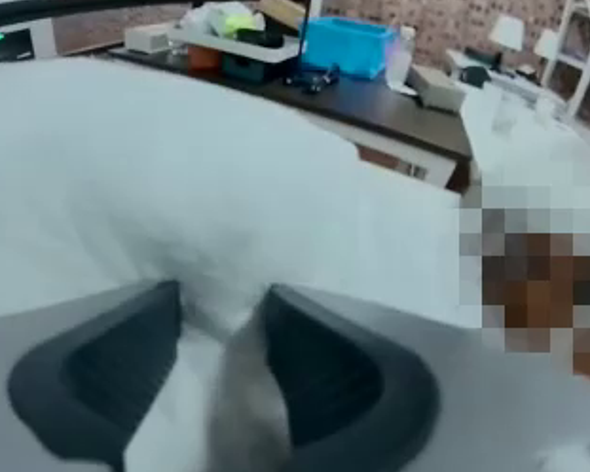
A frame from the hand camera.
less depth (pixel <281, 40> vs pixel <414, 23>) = pixel <281, 40>
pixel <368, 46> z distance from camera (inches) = 31.3
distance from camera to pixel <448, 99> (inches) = 29.0
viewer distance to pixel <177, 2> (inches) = 38.4
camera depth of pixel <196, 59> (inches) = 27.3
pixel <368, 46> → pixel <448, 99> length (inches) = 11.8
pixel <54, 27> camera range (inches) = 137.1
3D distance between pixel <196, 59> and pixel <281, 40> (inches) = 10.6
